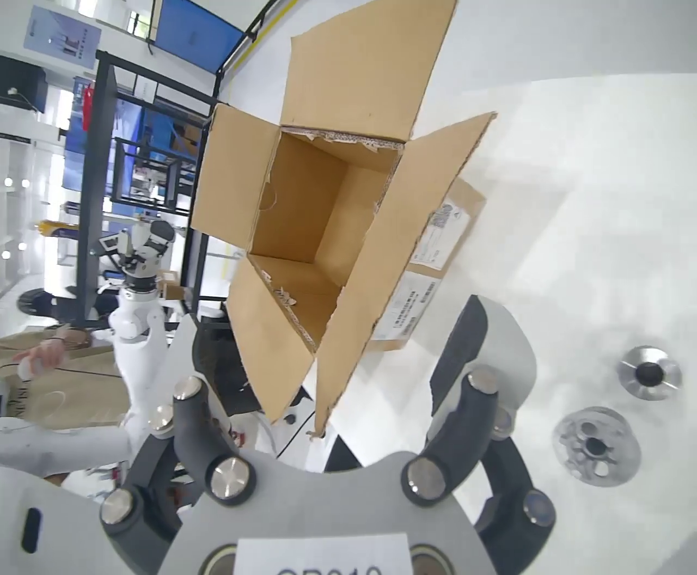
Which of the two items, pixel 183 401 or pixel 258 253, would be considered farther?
pixel 258 253

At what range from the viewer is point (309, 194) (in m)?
0.51

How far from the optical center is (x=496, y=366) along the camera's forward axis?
0.08m

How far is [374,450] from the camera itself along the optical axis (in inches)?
16.70

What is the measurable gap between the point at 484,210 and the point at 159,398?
356 mm

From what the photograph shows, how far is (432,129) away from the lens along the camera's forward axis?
38.7 cm

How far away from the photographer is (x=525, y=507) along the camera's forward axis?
6.2 cm

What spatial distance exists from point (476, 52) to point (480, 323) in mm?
1363

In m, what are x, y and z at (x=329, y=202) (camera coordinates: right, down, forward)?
(-0.033, -0.165, 0.544)

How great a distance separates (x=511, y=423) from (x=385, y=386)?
0.36m

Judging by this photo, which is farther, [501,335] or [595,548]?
[595,548]

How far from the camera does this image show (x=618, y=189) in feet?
0.74

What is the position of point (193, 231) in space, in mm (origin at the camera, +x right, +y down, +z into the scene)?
(-597, -201, 1020)

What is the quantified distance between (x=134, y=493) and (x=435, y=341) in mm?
348

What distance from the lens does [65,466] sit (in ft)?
1.53

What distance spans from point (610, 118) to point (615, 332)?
0.666 ft

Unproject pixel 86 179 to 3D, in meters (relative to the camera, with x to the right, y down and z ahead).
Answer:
(-0.722, -0.290, 0.687)

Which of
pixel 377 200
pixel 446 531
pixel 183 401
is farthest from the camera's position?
pixel 377 200

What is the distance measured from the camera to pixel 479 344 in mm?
81

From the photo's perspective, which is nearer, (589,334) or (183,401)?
(183,401)

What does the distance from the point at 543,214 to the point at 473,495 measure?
32.9 cm

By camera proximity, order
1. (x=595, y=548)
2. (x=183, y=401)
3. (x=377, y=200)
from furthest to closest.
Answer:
(x=377, y=200)
(x=595, y=548)
(x=183, y=401)

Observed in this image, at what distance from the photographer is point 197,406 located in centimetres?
7.4
